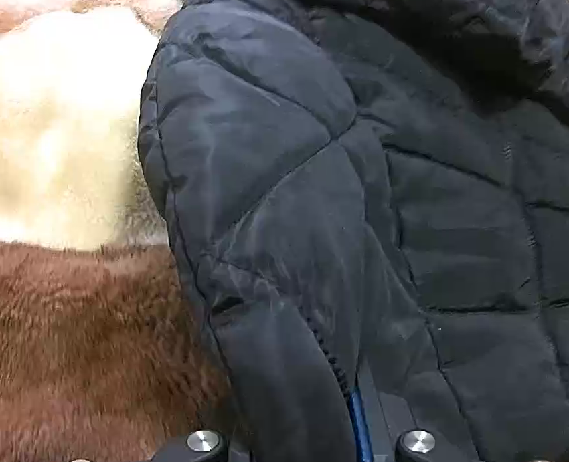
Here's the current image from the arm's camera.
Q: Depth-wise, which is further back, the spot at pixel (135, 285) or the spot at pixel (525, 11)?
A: spot at pixel (525, 11)
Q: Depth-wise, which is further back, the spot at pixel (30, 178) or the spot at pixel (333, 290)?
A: spot at pixel (30, 178)
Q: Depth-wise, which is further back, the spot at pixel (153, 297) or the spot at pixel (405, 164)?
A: spot at pixel (405, 164)
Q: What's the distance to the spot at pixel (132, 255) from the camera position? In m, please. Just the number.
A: 0.180
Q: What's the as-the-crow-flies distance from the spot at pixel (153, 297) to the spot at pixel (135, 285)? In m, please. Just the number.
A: 0.010
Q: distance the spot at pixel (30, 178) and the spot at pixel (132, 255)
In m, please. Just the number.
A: 0.068
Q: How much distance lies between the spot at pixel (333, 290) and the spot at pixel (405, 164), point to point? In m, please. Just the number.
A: 0.110
